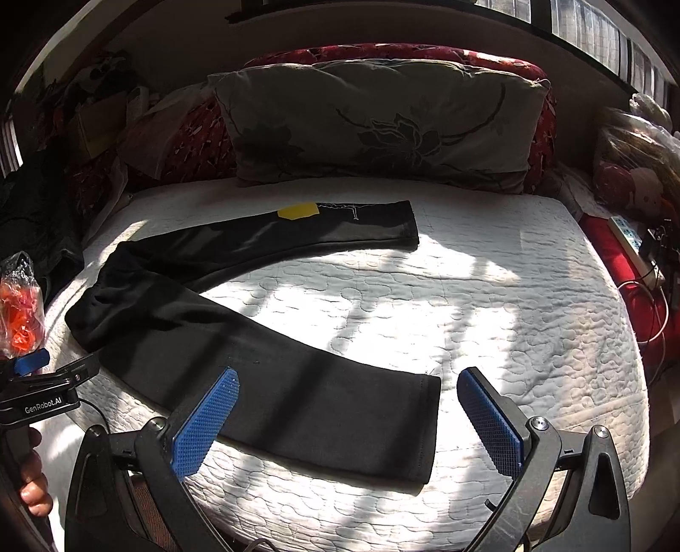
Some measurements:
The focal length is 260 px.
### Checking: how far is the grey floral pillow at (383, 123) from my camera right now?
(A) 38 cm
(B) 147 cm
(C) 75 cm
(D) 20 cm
A

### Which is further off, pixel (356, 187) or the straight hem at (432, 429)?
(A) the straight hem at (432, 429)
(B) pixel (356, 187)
B

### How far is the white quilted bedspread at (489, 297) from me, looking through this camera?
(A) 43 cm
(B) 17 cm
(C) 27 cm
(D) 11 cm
C

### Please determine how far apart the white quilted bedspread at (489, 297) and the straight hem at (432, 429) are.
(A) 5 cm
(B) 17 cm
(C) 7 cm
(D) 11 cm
B

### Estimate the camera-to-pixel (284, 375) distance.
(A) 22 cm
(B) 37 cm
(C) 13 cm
A

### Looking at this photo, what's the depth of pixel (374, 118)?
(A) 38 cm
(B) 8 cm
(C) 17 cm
A

